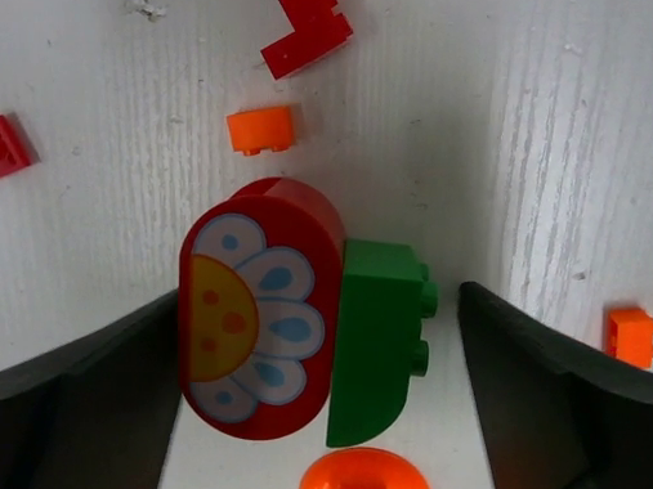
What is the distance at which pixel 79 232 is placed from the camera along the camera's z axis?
15.8 cm

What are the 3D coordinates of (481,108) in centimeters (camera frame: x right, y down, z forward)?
(4.1, -3.6, 13.2)

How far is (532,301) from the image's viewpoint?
149 millimetres

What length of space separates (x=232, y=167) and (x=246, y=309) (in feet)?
0.15

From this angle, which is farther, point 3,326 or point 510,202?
point 3,326

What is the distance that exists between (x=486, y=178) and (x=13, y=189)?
140 mm

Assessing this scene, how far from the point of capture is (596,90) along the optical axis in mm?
127

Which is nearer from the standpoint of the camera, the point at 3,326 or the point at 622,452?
the point at 622,452

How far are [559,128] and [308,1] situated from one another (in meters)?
0.07

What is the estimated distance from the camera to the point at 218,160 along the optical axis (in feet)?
0.48

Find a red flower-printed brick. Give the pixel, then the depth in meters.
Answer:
[259, 318], 0.122 meters

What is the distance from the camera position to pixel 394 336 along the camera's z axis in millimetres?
121

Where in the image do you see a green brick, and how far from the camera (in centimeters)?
(375, 344), 12.2 centimeters

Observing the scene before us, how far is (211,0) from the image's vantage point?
13.1 centimetres

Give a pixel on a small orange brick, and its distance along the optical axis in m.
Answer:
(260,130), 0.135 m

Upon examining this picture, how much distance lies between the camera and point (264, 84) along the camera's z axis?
5.37 inches

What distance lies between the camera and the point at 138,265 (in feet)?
0.53

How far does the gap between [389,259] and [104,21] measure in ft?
0.33

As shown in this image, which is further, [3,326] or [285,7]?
[3,326]

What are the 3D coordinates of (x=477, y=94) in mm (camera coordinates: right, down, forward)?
(40, -39, 131)
